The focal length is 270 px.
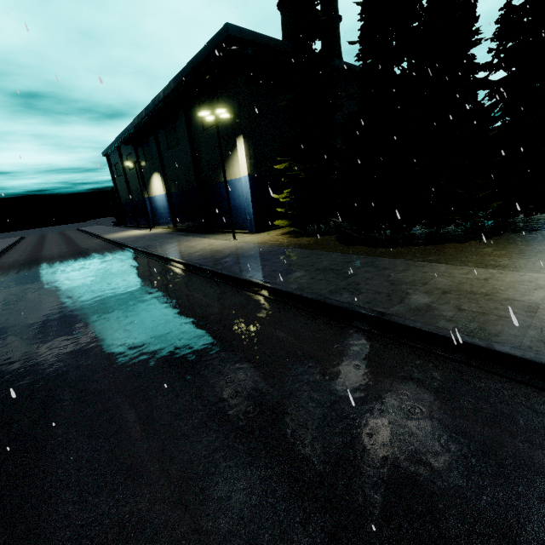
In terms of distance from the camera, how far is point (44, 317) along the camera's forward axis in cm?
1071

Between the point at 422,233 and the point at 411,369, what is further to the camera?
the point at 422,233

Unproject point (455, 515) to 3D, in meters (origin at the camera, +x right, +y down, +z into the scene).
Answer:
(2.02, 2.69, 3.01)

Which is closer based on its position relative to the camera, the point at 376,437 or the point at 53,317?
the point at 376,437

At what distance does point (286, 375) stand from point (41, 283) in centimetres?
1809

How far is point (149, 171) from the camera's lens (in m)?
43.1

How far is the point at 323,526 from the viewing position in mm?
3057

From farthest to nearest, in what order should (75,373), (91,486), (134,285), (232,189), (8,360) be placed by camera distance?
(232,189), (134,285), (8,360), (75,373), (91,486)

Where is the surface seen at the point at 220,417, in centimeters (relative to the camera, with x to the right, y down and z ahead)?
(-90, 253, 475)

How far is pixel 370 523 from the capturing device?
9.96 ft

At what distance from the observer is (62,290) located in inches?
562

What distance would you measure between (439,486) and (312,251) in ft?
40.5

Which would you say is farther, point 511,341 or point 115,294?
point 115,294

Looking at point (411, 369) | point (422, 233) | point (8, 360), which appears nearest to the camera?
point (411, 369)

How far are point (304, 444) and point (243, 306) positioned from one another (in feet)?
18.9

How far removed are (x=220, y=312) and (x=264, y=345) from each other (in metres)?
2.83

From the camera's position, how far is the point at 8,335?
9.40 metres

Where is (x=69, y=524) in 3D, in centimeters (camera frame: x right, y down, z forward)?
(-252, 313, 338)

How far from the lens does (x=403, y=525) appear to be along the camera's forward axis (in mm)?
2979

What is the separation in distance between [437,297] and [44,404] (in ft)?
32.2

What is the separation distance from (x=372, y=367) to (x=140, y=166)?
165ft

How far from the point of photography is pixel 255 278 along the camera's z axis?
11.5 m

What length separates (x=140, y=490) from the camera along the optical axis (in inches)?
145
